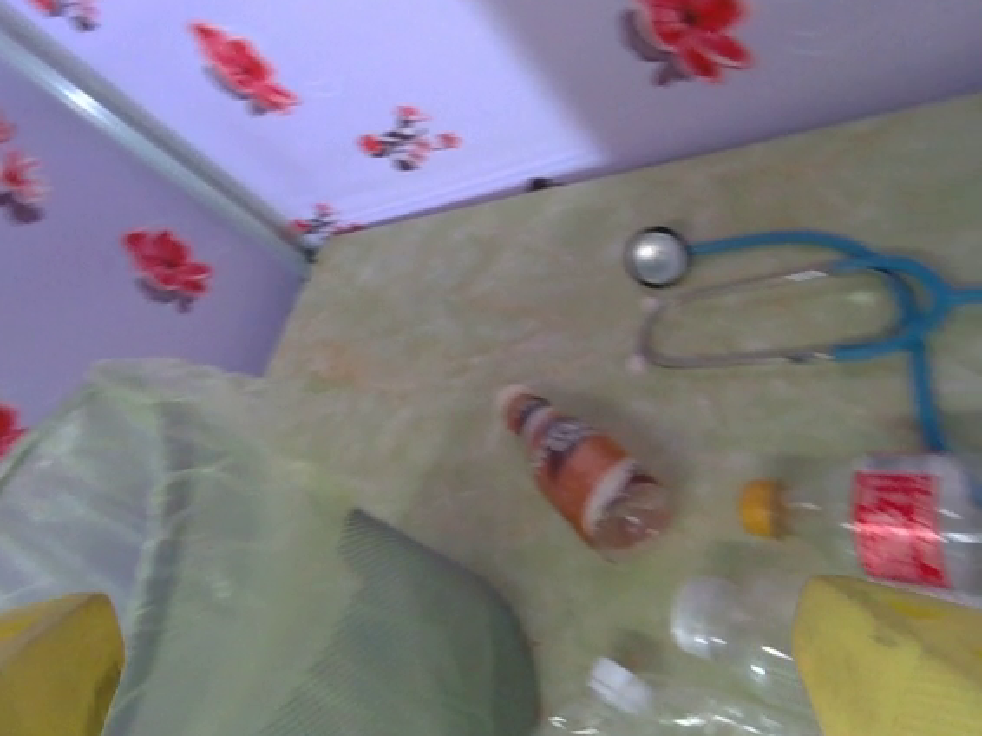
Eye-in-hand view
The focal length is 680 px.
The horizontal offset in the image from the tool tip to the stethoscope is 0.157 metres to the right.
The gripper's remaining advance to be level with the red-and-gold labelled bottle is 0.242 metres.
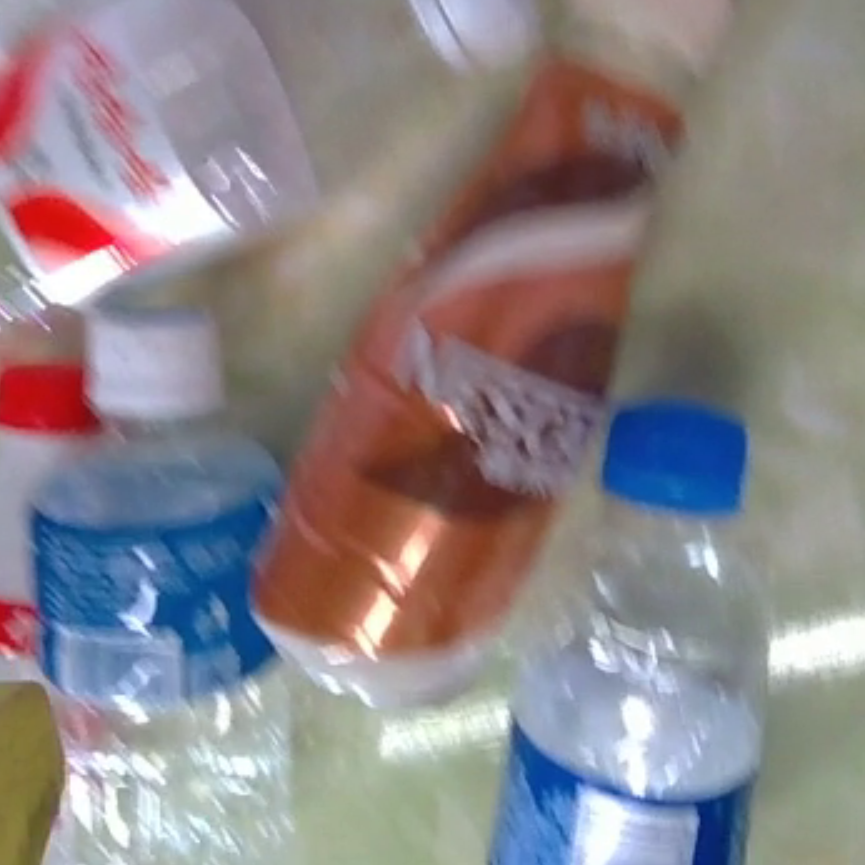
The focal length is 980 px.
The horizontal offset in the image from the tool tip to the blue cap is 0.043 metres to the right.
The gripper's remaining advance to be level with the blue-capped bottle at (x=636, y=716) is 0.078 metres.
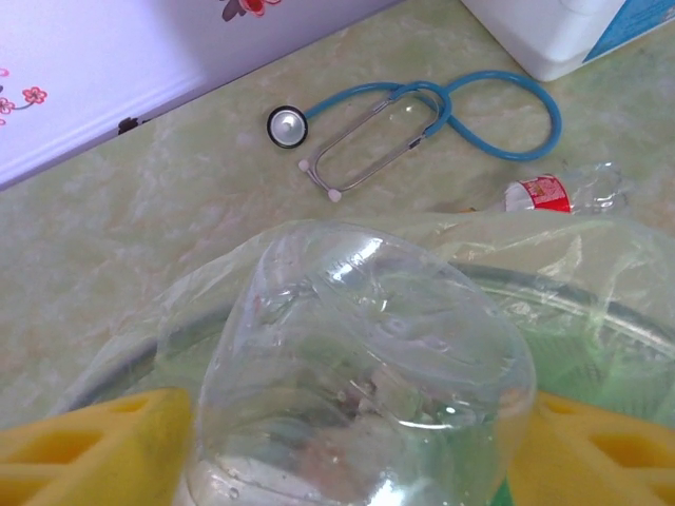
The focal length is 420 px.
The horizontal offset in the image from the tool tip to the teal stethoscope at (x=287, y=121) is 0.064 metres to the left.
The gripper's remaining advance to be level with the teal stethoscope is 0.398 metres.
